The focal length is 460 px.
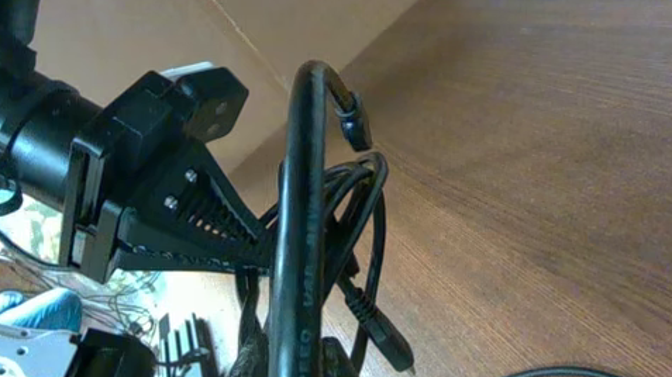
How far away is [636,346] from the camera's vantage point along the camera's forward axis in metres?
0.295

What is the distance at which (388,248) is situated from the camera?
1.617 ft

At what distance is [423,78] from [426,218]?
296mm

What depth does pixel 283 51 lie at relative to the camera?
34.75 inches

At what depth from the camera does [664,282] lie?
312 millimetres

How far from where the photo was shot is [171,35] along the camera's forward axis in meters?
0.805

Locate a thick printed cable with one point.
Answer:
(297,221)

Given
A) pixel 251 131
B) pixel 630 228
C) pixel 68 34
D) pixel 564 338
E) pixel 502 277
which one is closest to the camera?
pixel 564 338

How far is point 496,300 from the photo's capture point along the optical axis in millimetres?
374

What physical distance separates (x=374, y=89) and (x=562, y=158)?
15.78 inches

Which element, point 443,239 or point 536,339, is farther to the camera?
point 443,239

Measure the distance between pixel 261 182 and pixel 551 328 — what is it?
55.6cm

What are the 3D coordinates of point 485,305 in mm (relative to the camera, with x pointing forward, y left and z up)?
(377, -120, -95)

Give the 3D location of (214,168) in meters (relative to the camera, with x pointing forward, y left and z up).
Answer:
(0.241, 0.065, 0.011)

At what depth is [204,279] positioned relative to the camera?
0.682 m

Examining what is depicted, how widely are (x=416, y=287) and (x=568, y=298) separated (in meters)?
0.131

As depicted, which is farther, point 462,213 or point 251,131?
point 251,131

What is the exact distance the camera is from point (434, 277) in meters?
0.427
